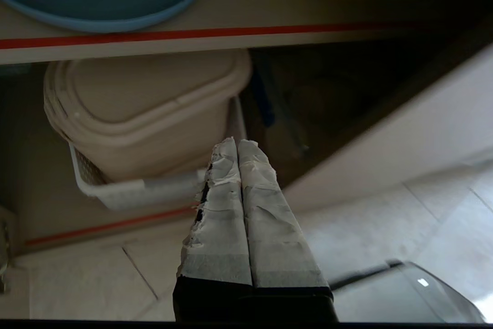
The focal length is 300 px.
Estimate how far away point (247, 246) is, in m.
0.078
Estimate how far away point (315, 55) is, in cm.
58.0
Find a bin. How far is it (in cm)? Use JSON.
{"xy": [138, 114], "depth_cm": 33.2}
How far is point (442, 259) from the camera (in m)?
0.811
